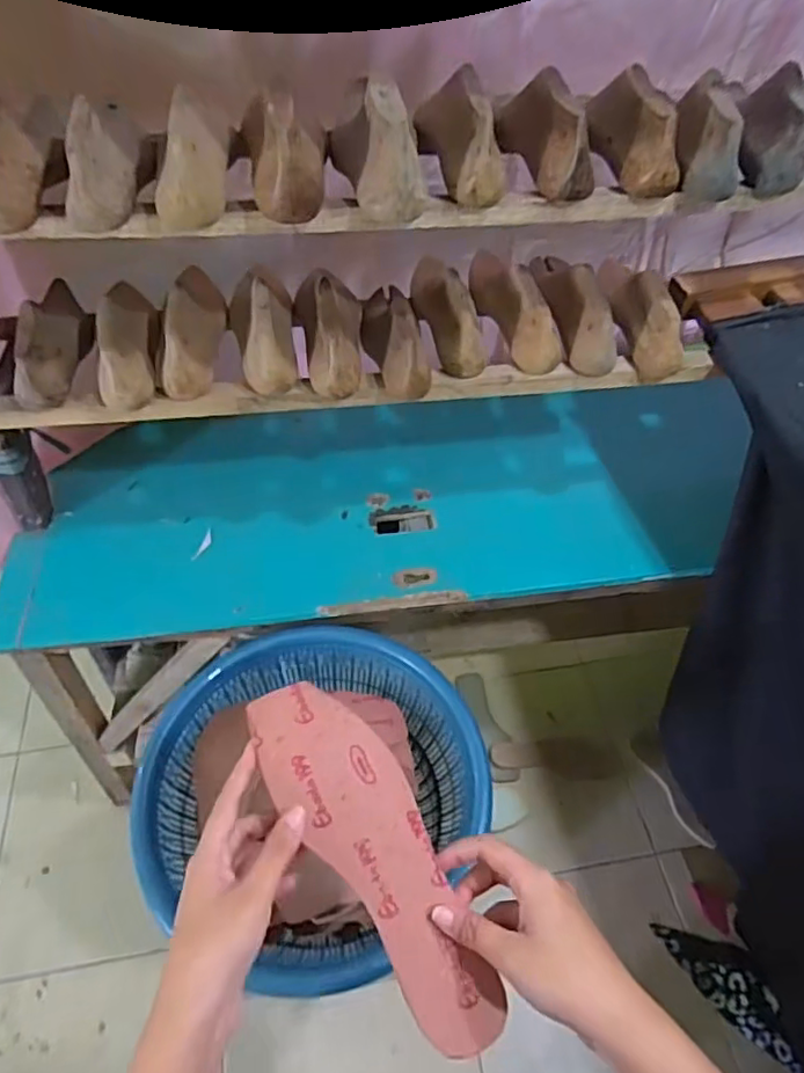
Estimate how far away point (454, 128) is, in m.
0.604
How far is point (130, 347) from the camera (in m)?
0.734
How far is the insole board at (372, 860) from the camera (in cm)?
42.8
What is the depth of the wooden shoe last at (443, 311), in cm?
80.6
